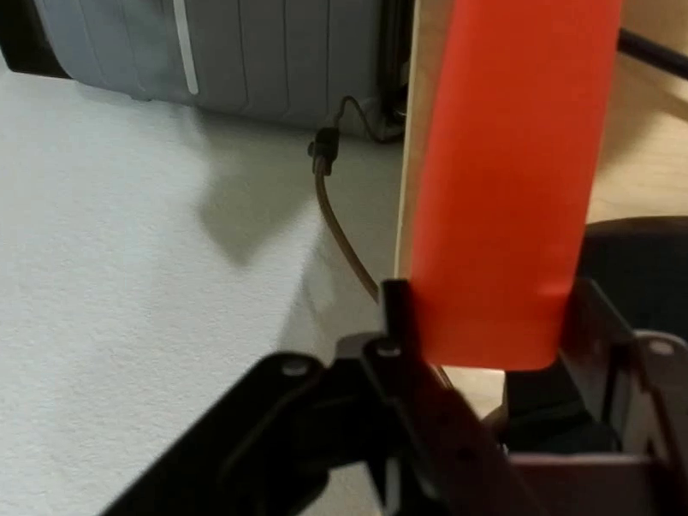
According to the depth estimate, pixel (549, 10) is 0.129 meters from the camera.
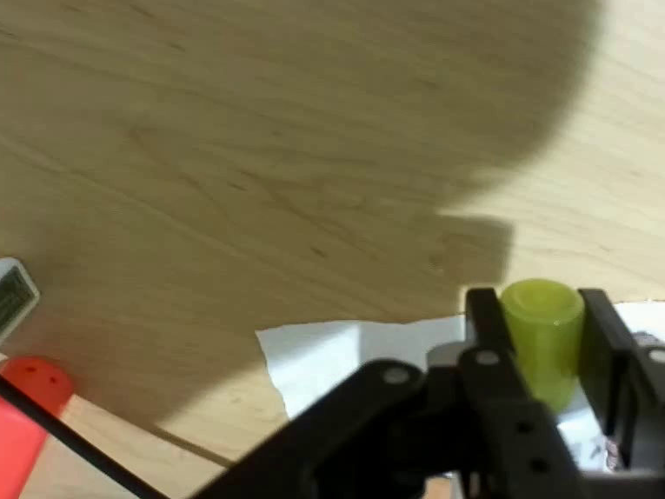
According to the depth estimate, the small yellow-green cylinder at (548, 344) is 0.149 meters from the camera.
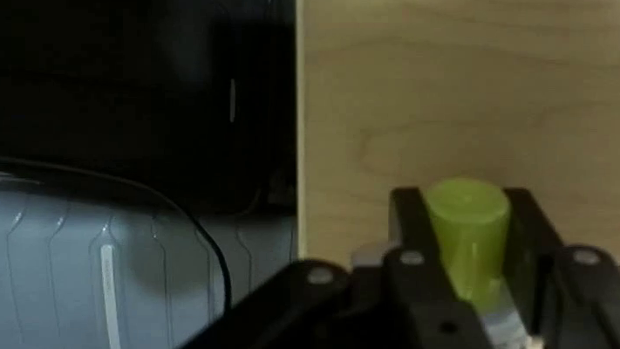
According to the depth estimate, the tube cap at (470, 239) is 0.151 meters from the camera.
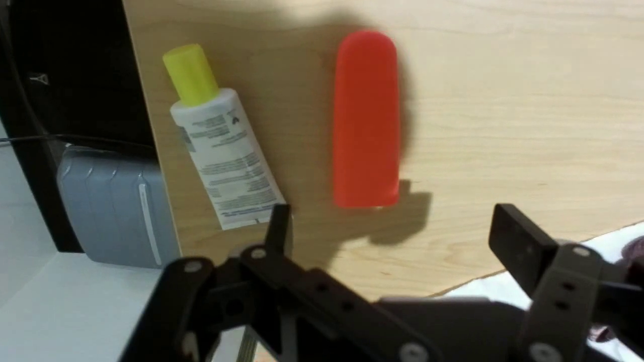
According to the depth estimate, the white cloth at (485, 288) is 0.291 meters from the camera.
